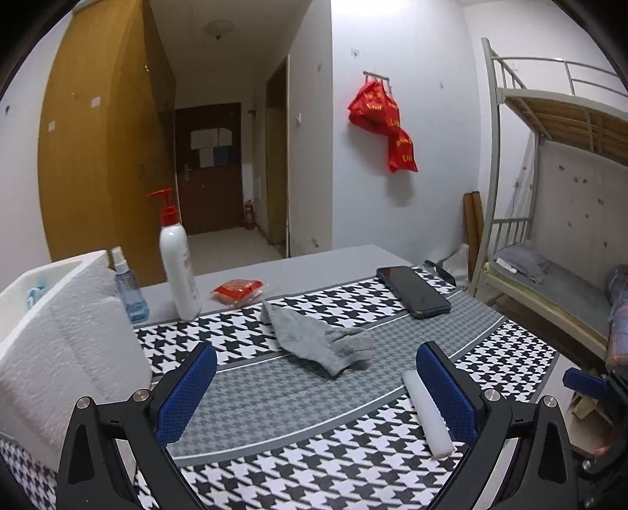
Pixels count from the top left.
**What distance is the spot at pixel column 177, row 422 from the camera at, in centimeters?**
The spot at pixel column 177, row 422 sits about 6.5 cm away.

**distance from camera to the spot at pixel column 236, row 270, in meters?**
I'd say 0.502 m.

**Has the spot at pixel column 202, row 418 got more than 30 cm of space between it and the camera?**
nope

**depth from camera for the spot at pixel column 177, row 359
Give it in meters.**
That's 0.263 m.

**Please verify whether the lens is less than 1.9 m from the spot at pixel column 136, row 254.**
yep

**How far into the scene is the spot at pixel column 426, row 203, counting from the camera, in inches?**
About 65.4 in.

